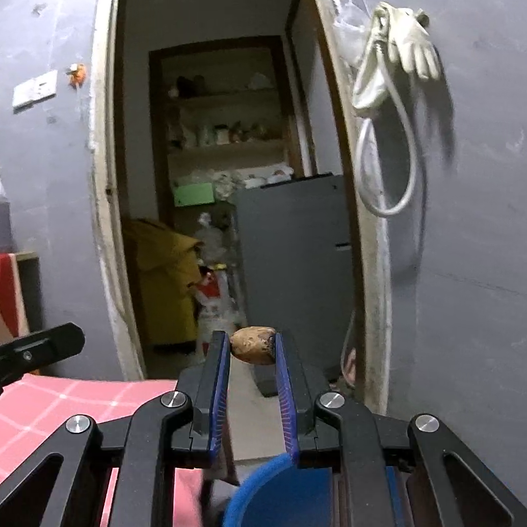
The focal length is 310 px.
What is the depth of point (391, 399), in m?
0.847
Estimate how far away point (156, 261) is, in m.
1.684
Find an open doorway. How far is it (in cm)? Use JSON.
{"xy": [219, 173], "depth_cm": 202.6}
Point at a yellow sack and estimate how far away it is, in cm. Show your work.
Location: (163, 275)
Endpoints: (158, 222), (174, 345)
Apparent span = sqrt((174 - 158)**2 + (345 - 222)**2) = 124 px
Actual span ~ 72.7 cm
Depth = focal length * actual span / apparent span = 310 * 72.7 / 124 = 181.8 cm
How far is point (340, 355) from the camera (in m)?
1.211
